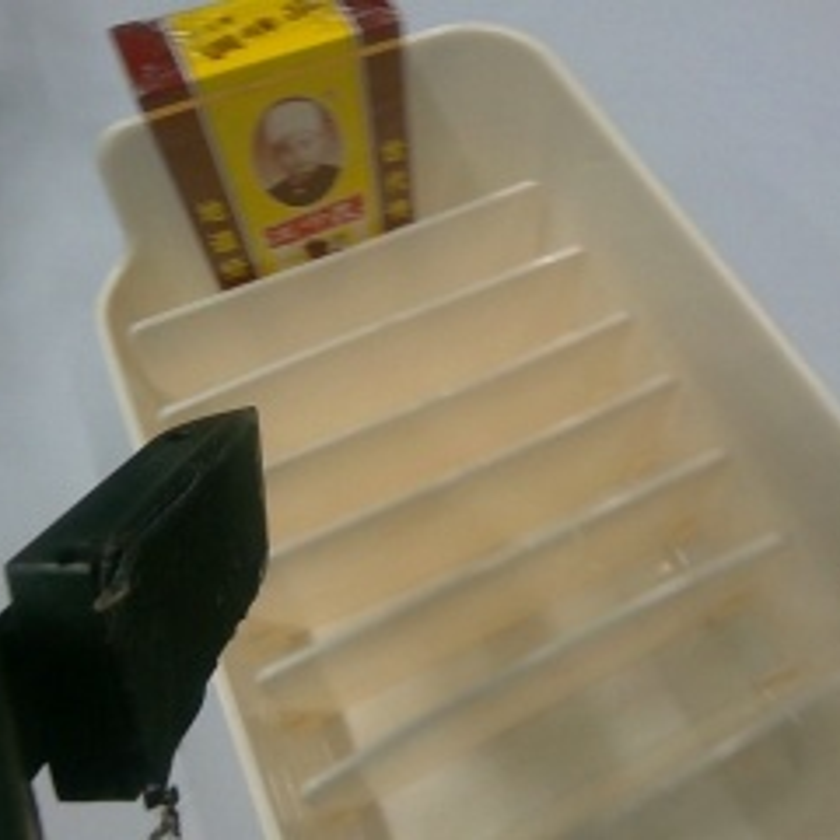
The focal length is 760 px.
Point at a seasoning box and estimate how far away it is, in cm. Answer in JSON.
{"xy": [267, 78], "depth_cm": 16.1}
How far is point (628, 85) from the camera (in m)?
0.350
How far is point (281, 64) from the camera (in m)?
0.160
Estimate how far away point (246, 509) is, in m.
0.087
